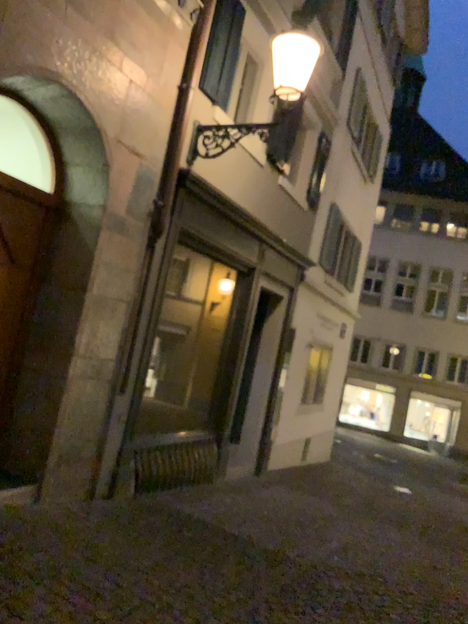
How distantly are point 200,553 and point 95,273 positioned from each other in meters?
2.34

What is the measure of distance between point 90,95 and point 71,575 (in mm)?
3289

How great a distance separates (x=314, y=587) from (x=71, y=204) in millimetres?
3602

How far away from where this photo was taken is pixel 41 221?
4.34 metres

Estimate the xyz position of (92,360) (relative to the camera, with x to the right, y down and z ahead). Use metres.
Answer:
(-1.19, 0.47, 4.44)

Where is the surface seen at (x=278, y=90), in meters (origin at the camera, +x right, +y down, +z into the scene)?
(0.41, -1.99, 4.84)

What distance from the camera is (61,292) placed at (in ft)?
14.3

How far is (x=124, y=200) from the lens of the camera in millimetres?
4527

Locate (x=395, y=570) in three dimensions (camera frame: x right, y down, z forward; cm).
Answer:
(143, 235, 464)

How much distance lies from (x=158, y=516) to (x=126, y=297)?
6.36 feet

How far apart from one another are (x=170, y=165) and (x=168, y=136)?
0.26 m

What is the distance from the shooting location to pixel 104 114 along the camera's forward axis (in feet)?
13.6

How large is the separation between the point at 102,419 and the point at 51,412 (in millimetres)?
551

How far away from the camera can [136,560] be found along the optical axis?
3.49 metres

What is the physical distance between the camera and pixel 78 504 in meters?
4.23

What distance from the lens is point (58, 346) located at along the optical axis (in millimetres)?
4281

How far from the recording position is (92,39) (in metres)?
3.89

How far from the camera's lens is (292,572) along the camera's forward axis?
4.12 metres
